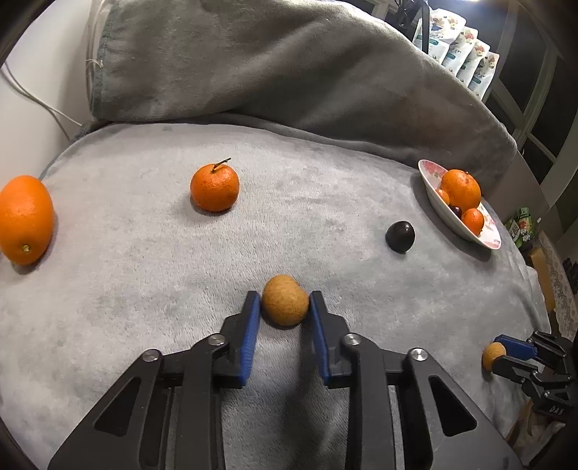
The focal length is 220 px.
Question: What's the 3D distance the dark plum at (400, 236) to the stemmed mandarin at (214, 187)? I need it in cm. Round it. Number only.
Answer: 15

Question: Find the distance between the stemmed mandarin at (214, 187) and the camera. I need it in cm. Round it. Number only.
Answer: 14

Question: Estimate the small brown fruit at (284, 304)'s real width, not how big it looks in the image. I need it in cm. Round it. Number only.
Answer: 3

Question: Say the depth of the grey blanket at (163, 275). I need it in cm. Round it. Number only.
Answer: 12

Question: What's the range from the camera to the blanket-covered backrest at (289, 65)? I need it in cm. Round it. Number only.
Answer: 19

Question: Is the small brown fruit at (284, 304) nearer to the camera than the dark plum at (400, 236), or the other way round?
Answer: small brown fruit

